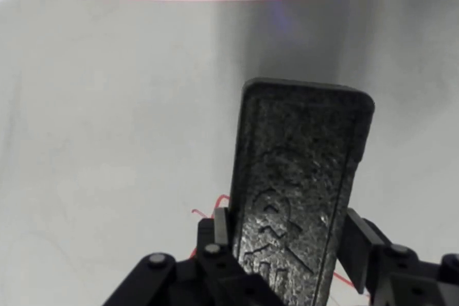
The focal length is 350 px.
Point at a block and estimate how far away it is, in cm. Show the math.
Position in the image: (298, 191)
Edges: (231, 186), (348, 200)
Size in pixels = sqrt((348 - 231)**2 + (200 - 186)**2) = 118 px
True size ~ 5.0 cm
Distance = focal length * true size / size in pixels = 350 * 5.0 / 118 = 14.8 cm
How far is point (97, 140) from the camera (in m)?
0.244
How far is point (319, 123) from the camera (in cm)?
14.5
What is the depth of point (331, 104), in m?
0.143
